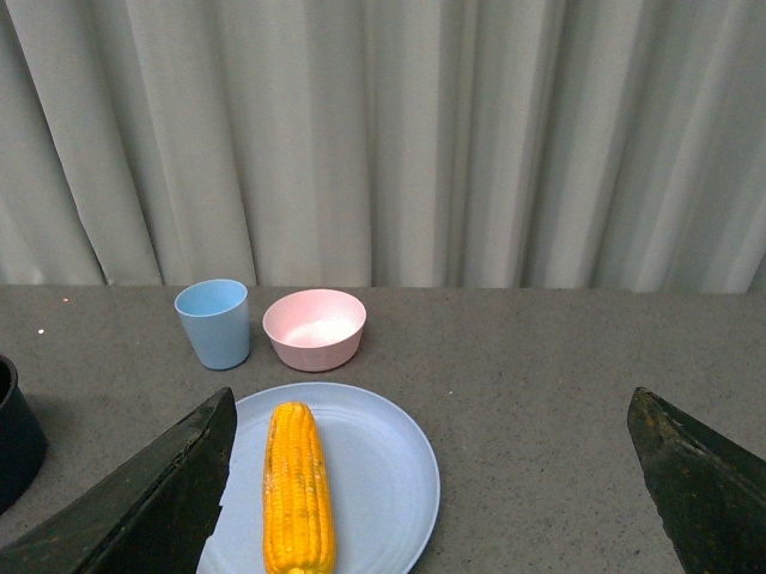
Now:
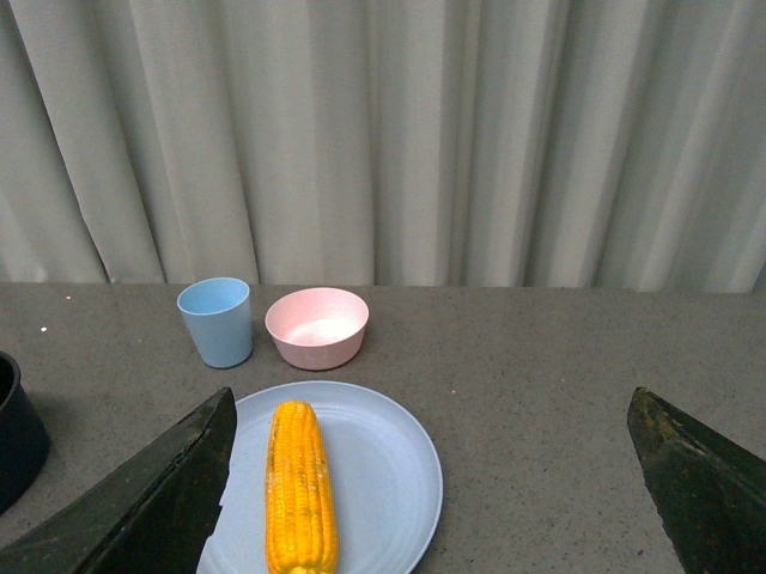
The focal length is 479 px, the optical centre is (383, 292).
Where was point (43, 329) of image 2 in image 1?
[40, 331]
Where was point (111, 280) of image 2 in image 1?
[109, 282]
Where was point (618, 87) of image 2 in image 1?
[613, 89]
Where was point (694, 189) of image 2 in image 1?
[690, 190]
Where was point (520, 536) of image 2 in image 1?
[517, 536]
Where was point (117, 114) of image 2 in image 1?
[115, 116]
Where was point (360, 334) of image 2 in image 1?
[358, 335]
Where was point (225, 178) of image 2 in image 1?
[223, 180]
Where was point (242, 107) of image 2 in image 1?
[239, 109]
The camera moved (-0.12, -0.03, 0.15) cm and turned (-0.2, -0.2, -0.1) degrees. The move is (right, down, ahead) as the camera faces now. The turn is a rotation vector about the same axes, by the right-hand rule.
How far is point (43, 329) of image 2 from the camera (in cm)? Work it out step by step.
In image 1: (40, 331)
Lens distortion: small
Corrected for the turn = (40, 331) rotated by (0.2, 0.2, 0.1) degrees = (43, 329)
Parallax in x = 43 - 43 = 0 px, too small to triangulate
Depth ≈ 62.0 cm
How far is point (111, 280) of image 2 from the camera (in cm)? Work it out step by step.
In image 1: (109, 282)
Lens distortion: small
Corrected for the turn = (109, 282) rotated by (0.2, 0.2, 0.1) degrees = (111, 280)
Parallax in x = 111 - 111 = 0 px, too small to triangulate
Depth ≈ 71.6 cm
